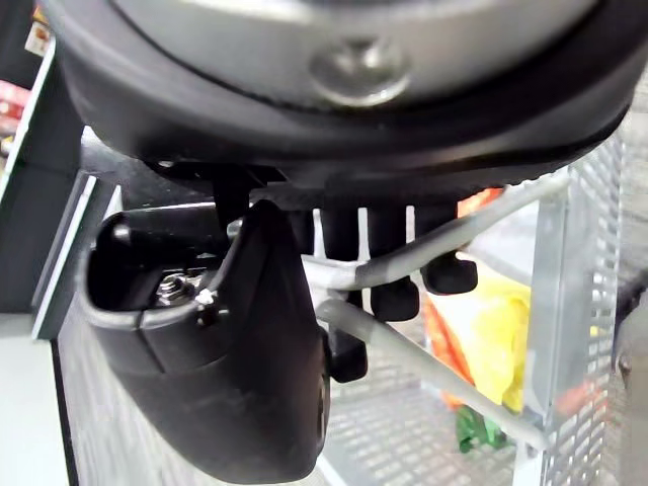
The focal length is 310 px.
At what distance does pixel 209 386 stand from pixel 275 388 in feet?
0.051

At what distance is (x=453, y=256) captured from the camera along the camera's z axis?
0.128 m

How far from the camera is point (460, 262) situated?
130 millimetres

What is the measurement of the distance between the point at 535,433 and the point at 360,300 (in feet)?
0.479

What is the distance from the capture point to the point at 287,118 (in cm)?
4.7

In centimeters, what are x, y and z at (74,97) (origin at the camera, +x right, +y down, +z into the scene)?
(-4.4, -2.6, 5.2)

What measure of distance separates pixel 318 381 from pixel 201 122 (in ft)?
0.231

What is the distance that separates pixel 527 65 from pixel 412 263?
73 millimetres

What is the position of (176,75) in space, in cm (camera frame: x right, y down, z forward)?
(-2.2, -2.4, 4.3)

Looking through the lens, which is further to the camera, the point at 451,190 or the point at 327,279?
the point at 327,279

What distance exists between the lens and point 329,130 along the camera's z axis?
1.91 inches

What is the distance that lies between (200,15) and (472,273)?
0.127 m

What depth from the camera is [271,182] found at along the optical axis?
69 millimetres

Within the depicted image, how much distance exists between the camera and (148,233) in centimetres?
6.3

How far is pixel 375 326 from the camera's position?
114 millimetres

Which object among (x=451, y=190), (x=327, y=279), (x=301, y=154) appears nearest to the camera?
(x=301, y=154)

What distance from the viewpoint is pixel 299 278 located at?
0.074m

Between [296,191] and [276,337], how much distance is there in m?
0.034

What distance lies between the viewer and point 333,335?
0.378ft

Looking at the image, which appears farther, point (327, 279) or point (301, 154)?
point (327, 279)

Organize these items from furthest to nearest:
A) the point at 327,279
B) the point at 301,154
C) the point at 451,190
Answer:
the point at 327,279 > the point at 451,190 > the point at 301,154

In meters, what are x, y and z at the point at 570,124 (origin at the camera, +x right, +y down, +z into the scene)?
(0.042, -0.022, 0.054)

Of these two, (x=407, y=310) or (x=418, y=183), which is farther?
(x=407, y=310)
